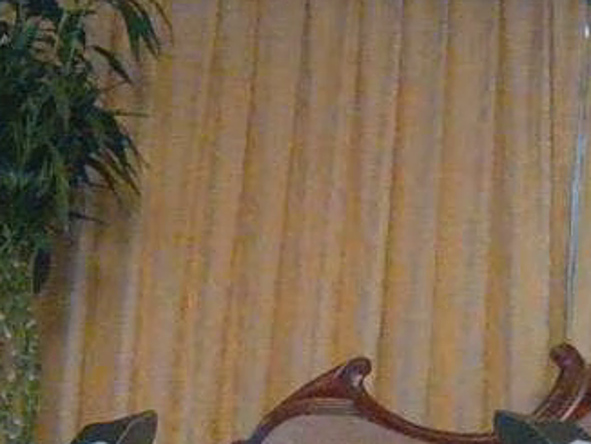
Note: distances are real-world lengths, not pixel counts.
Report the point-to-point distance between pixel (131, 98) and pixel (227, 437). ~1.29 m
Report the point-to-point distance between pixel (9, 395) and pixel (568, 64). ~2.14 m
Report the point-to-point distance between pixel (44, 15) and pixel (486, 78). ~1.49 m
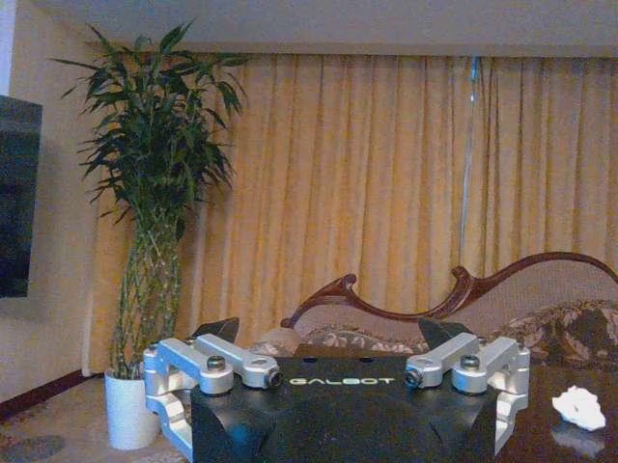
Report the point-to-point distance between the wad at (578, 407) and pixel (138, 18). ~2.63 m
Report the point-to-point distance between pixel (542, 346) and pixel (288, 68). ~2.22 m
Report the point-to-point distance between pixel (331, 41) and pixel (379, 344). ~1.82 m
